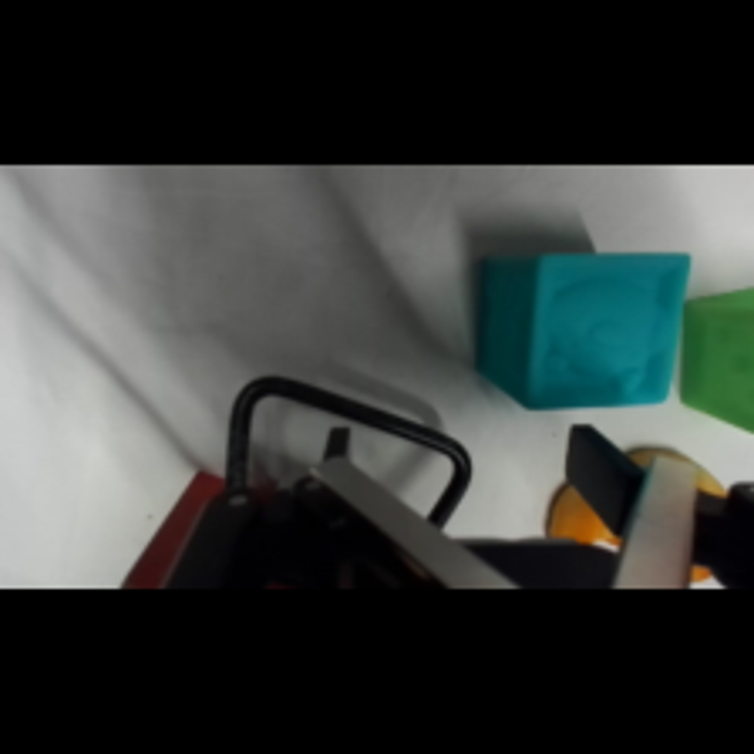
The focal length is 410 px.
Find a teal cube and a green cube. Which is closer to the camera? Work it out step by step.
Teal cube: at (580, 324), depth ≈ 14.6 cm
Green cube: at (722, 345), depth ≈ 18.6 cm
Comparison: 14.6 < 18.6
Closer to the camera: teal cube
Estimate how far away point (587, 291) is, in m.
0.143
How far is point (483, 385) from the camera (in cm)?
20.0
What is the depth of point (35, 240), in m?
0.164
